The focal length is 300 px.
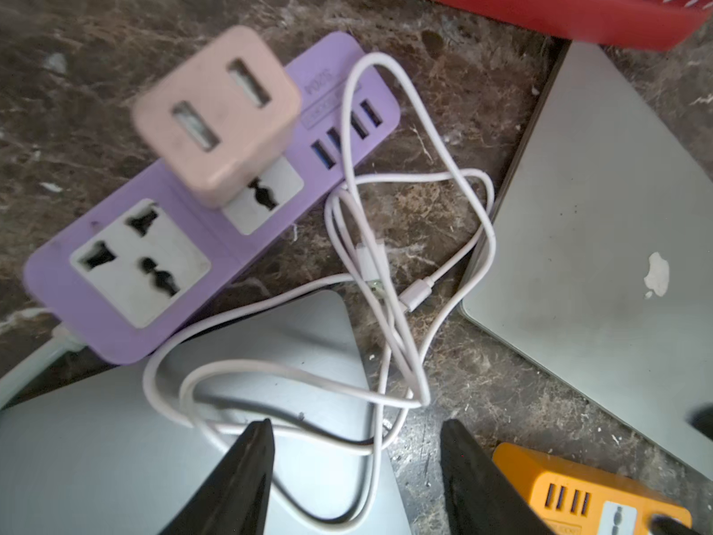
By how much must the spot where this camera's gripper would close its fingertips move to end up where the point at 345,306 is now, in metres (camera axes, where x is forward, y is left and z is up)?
(0.058, 0.005, 0.031)

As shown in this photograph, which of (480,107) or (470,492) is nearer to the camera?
(470,492)

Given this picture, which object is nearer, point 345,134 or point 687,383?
point 345,134

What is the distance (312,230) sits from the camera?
16.2cm

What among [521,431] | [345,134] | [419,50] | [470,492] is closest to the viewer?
[470,492]

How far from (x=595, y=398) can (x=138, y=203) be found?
28.9 centimetres

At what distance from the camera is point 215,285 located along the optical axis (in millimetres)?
118

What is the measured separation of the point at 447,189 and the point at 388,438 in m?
0.140

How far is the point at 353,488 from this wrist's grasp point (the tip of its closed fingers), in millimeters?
79

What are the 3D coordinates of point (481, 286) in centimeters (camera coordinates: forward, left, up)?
(18.1, -7.5, -1.1)

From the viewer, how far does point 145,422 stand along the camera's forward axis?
0.406ft

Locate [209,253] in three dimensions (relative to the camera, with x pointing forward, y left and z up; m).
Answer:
(0.118, 0.058, 0.005)

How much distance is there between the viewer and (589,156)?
0.213 m

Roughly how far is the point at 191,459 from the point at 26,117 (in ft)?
0.499

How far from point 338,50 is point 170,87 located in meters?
0.089

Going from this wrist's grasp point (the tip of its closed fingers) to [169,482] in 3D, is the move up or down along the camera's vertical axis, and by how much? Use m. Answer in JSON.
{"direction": "down", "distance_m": 0.035}

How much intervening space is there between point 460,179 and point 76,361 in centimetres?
19.4

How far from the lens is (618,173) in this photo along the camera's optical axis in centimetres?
22.3

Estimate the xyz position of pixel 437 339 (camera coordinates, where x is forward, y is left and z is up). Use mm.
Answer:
(186, -50, -42)

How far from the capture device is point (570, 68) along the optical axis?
209mm

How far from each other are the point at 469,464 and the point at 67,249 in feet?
0.464

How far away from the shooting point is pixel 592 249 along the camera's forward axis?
212mm

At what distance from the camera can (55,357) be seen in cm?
11.5

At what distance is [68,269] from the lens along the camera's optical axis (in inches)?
4.05

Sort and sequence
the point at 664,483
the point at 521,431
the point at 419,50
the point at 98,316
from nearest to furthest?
the point at 98,316, the point at 419,50, the point at 521,431, the point at 664,483

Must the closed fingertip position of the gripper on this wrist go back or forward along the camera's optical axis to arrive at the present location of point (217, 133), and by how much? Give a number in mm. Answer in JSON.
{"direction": "back", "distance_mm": 18}

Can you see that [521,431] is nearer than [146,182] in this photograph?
No
